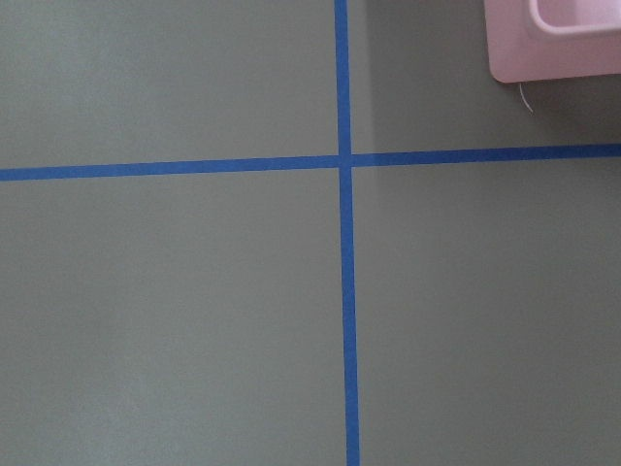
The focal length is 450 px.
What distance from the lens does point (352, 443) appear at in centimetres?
34.6

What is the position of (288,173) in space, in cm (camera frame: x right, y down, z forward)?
(-1.8, -4.9, 35.5)

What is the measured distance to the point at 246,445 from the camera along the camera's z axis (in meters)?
0.353

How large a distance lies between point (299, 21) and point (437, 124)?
5.34 inches

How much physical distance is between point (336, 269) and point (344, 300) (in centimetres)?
2.5

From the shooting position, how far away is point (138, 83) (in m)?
0.367

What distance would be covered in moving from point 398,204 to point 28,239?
0.993ft

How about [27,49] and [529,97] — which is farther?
[27,49]

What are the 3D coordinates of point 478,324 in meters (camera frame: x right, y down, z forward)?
(0.126, 0.067, 0.340)

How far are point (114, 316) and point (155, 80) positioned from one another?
19.4 cm

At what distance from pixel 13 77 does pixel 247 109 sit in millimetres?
203

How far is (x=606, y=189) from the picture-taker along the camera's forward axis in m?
0.334

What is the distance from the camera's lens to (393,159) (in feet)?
1.143

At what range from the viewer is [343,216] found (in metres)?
0.351

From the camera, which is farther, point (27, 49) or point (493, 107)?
point (27, 49)

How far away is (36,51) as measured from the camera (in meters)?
0.375

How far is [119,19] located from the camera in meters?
0.369

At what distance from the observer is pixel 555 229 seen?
337 millimetres

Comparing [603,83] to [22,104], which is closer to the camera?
[603,83]

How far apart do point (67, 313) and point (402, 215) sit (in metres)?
0.281

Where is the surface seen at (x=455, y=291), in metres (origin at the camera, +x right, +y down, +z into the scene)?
(0.110, 0.043, 0.342)
